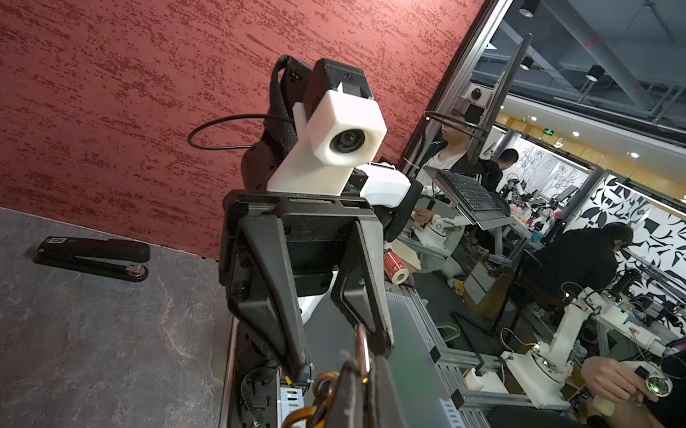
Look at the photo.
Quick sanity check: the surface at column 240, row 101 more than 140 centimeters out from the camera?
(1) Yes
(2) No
(2)
